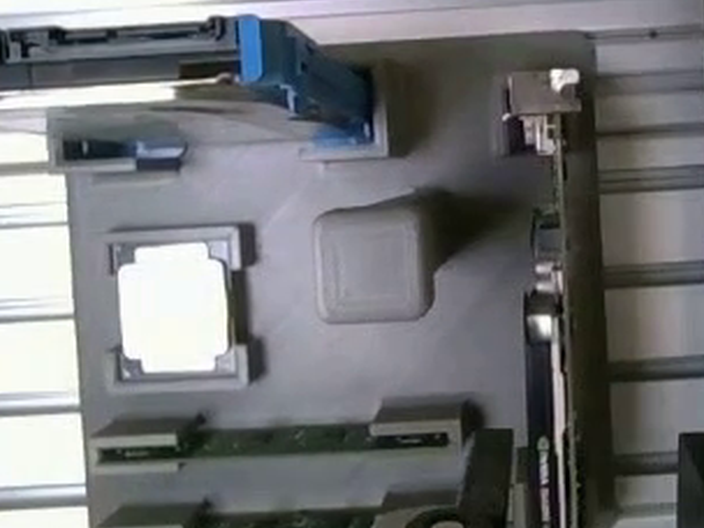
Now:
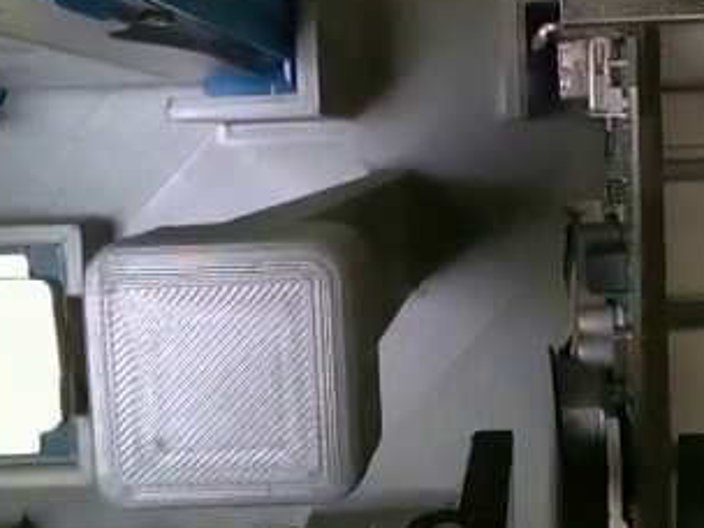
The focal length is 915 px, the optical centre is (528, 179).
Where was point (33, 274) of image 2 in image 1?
[210, 257]
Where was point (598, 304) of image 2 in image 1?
[546, 257]
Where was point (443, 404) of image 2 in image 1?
[462, 336]
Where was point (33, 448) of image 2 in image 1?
[210, 366]
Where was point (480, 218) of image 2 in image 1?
[483, 218]
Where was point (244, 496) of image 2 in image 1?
[379, 316]
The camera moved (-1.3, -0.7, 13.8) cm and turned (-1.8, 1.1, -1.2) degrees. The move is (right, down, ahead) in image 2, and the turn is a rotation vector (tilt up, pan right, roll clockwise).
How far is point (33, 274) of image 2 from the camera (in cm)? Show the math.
In image 1: (210, 257)
Lens distortion: small
Without the rotation = (210, 257) rotated by (1.8, -1.1, 1.2) degrees = (190, 222)
Shift in x = 190 - 33 = 157 px
Pixels from centre = 190 - 528 = -338 px
Depth = (focal length * move right - pixels from centre * move ahead) / shift = (915 * (-1.3) - (-338) * 13.8) / 157 = (-1189.5 - (-4664.4)) / 157 = 3474.9 / 157 = 22.1 cm
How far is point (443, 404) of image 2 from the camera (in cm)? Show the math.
In image 1: (462, 336)
Lens distortion: small
Without the rotation = (462, 336) rotated by (1.8, -1.1, 1.2) degrees = (442, 305)
Shift in y = 305 - 404 = -99 px
Pixels from centre = 305 - 179 = 126 px
Depth = (focal length * move down - pixels from centre * move ahead) / shift = (915 * (-0.7) - 126 * 13.8) / (-99) = (-640.5 - 1738.8) / (-99) = -2379.3 / (-99) = 24.0 cm
